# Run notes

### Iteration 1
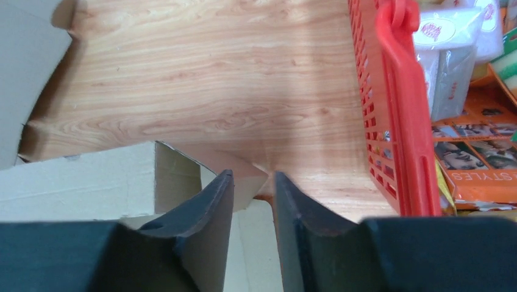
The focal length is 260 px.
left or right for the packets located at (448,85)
Right


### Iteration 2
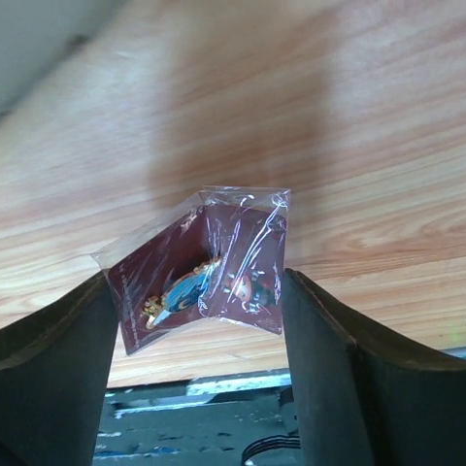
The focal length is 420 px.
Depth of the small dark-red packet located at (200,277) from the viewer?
6.0 inches


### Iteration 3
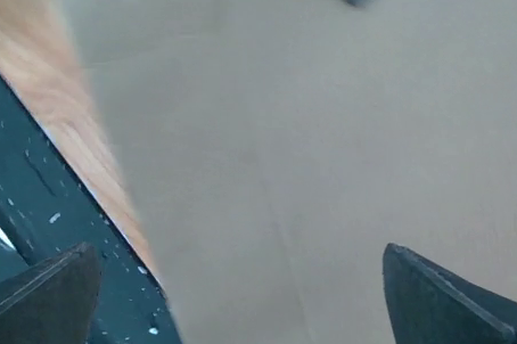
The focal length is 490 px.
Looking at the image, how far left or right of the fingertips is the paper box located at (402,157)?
Right by 3.3 inches

